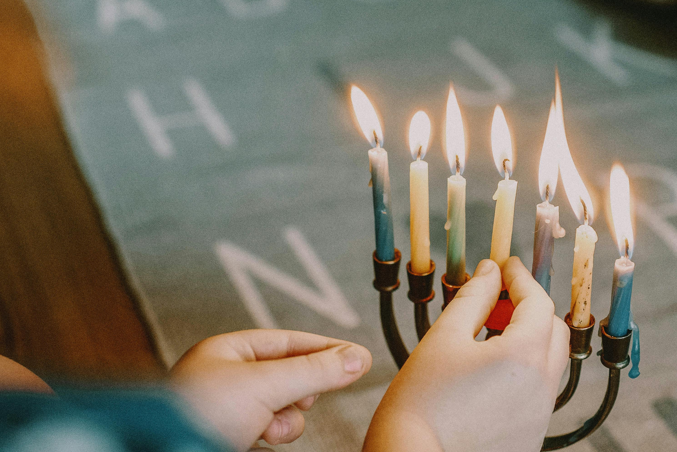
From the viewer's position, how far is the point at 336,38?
1.27 metres

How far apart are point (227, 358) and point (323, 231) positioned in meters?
0.48

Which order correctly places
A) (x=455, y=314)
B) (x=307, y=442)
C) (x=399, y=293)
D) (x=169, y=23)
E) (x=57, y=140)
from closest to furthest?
(x=455, y=314)
(x=307, y=442)
(x=399, y=293)
(x=57, y=140)
(x=169, y=23)

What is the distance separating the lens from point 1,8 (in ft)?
4.51

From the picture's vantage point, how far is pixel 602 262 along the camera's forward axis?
84 centimetres

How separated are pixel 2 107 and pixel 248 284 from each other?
540 millimetres

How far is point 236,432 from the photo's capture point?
0.40m

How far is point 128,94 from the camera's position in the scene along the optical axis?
1.14 m

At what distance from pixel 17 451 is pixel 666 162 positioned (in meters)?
0.92

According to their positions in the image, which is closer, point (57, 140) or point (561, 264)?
point (561, 264)

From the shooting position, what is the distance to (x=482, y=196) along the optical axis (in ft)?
3.07

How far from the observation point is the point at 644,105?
1.10 metres

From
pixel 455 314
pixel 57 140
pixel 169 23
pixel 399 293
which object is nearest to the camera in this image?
pixel 455 314

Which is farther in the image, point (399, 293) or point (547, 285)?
point (399, 293)

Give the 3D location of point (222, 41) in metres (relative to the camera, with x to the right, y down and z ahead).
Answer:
(-0.18, -0.29, 1.27)

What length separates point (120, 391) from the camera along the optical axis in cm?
25

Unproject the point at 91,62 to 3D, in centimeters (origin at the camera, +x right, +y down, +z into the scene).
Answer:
(-37, -25, 121)

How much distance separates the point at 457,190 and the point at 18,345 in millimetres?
524

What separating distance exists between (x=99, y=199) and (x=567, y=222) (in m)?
0.54

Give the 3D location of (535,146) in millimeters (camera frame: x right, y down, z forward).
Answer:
(253, -102, 1031)

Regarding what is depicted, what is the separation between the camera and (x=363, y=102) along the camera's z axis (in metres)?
0.45

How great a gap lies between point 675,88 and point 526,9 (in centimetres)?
32

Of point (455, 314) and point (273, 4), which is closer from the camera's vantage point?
point (455, 314)
